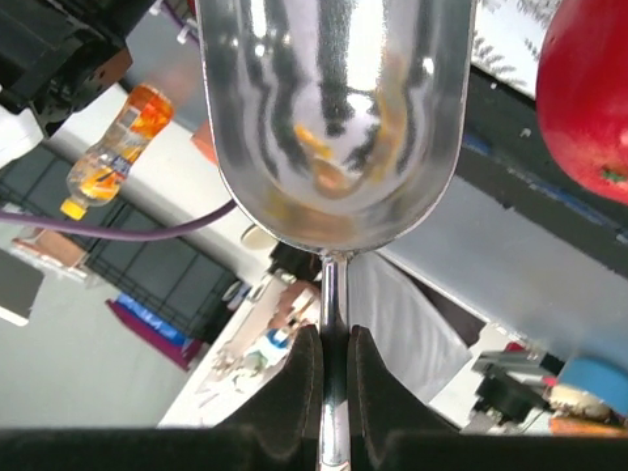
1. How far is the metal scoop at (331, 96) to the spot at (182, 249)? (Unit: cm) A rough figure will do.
around 228 centimetres
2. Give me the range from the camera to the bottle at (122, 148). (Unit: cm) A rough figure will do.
around 76 centimetres
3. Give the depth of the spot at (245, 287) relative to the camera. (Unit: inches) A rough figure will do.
around 91 inches
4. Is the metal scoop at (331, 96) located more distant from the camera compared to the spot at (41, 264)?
no
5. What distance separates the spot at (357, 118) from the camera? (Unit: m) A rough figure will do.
around 0.11 metres
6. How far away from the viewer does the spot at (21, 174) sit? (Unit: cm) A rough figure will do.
around 243 centimetres
